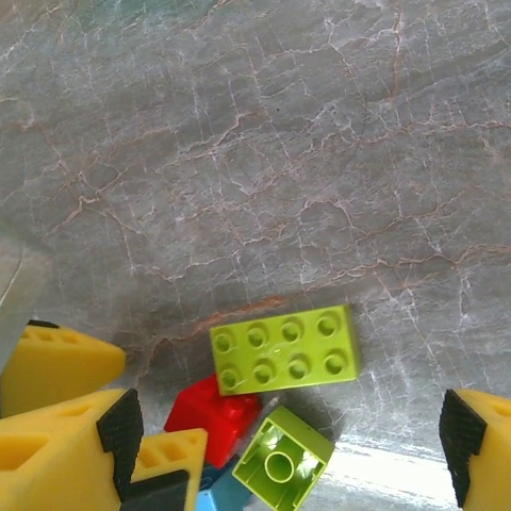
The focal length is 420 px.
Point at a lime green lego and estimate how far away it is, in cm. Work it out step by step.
Position in the image: (287, 455)
Opposite edges: (253, 440), (314, 483)
Apparent size = √((314 − 253)² + (483 − 440)²) = 75 px
Physical size ≈ 3.1 cm
Depth = focal length × physical size / apparent size = 420 × 3.1 / 75 = 17.4 cm
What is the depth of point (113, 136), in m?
0.238
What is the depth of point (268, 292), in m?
0.206
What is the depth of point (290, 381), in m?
0.179
